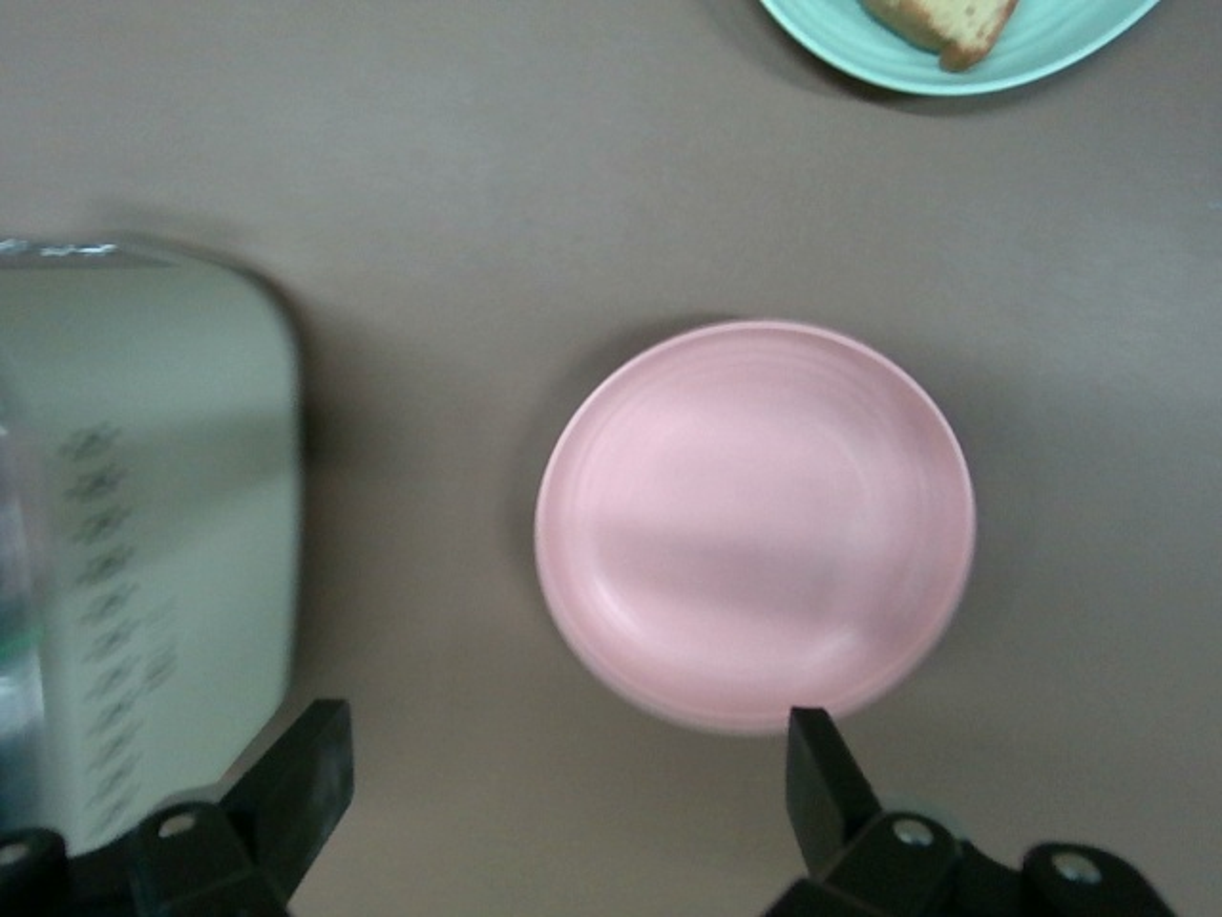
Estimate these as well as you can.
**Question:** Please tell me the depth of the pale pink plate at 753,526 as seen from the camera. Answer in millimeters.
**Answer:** 360mm

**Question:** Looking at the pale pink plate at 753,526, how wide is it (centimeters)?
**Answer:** 20.3cm

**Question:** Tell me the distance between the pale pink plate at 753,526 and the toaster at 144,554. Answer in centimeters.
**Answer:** 25.2cm

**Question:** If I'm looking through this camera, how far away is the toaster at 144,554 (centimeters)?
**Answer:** 24.2cm

